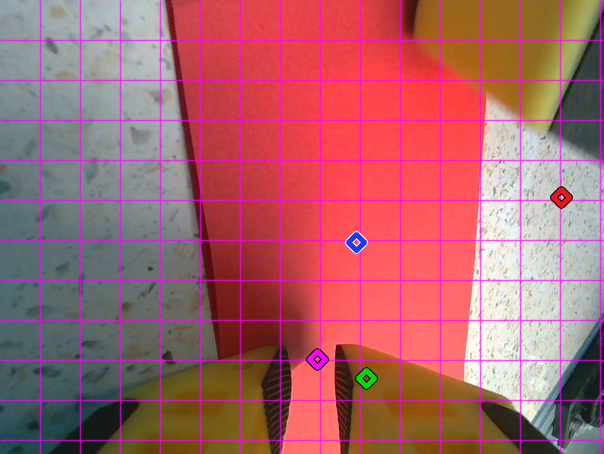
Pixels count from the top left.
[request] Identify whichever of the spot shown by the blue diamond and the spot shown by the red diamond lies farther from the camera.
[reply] spot shown by the red diamond
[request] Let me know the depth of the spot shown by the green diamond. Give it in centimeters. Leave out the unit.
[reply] 7.0
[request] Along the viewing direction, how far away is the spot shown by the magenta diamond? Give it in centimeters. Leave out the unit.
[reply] 10.0
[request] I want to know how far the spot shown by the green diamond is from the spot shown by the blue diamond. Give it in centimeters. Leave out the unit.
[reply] 3.8
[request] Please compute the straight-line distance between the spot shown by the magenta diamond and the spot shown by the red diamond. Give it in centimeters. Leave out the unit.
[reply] 16.8
